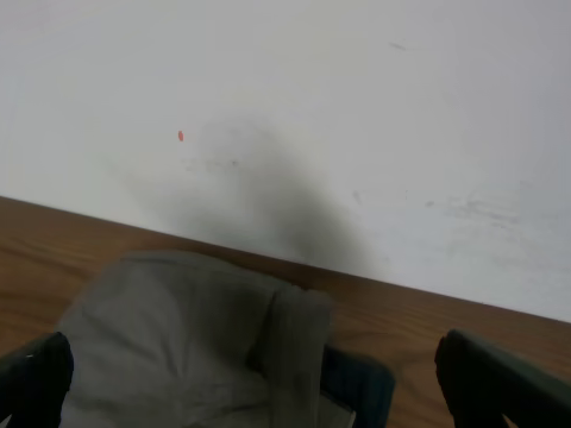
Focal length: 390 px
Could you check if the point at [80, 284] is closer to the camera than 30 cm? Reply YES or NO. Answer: NO
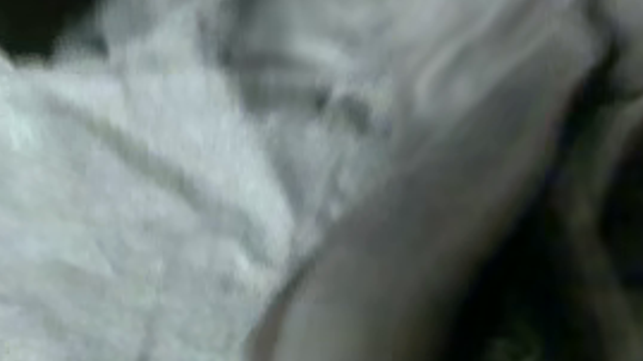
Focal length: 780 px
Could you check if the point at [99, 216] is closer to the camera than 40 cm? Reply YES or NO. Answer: YES
